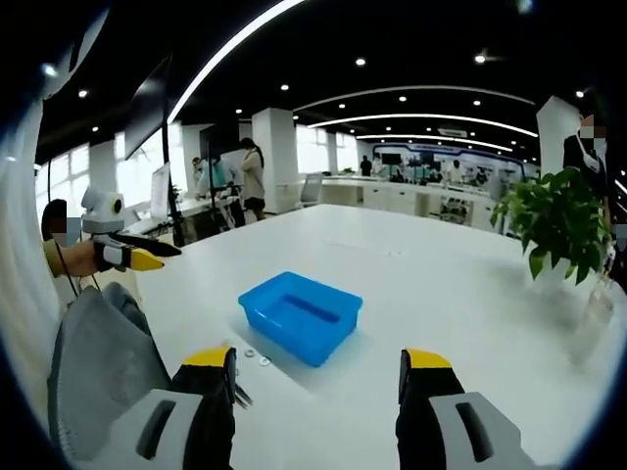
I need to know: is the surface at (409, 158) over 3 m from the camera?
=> Yes
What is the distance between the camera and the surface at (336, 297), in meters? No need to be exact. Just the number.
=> 0.33
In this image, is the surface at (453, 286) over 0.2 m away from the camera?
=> Yes
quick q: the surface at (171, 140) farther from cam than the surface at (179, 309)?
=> Yes
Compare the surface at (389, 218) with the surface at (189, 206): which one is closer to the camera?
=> surface at (389, 218)
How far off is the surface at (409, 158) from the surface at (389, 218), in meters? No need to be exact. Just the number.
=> 5.22
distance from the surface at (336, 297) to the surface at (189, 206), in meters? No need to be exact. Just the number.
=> 2.37
